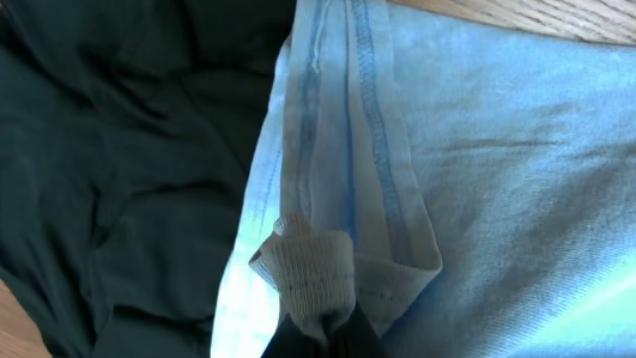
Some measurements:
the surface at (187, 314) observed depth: 30 centimetres
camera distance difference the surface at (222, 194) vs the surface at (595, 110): 6 centimetres
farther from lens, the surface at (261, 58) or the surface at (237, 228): The surface at (237, 228)
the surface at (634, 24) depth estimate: 17 centimetres
